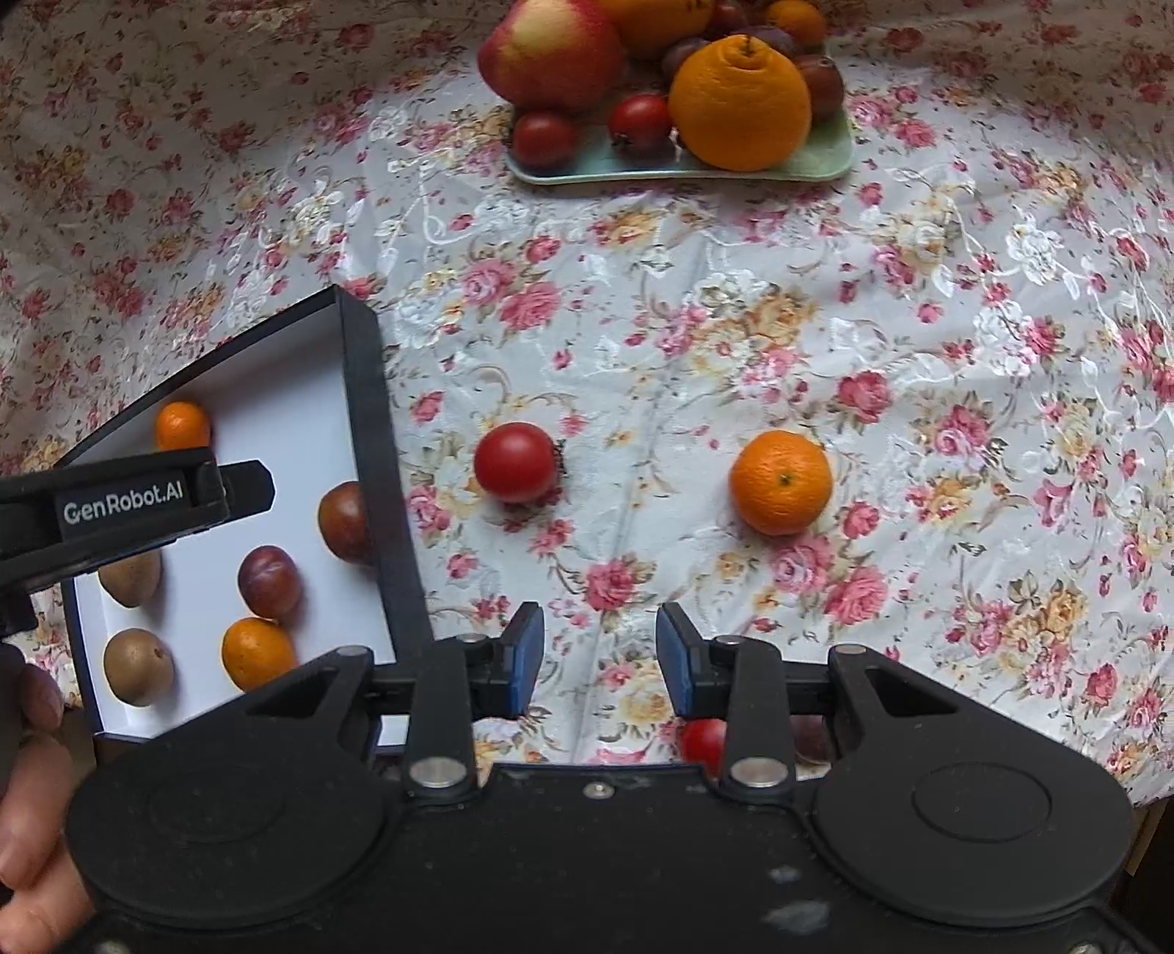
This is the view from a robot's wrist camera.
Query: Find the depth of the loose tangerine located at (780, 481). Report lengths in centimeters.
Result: About 19.2 centimeters
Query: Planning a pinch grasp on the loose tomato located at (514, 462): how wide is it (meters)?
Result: About 0.036 meters
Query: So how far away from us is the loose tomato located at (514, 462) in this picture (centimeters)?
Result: About 21.4 centimeters
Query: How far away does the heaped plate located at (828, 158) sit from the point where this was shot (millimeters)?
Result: About 228 millimeters
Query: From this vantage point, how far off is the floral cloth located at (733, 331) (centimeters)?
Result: About 23.0 centimeters
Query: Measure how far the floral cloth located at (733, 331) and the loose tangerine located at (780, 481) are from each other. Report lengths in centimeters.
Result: About 7.7 centimeters
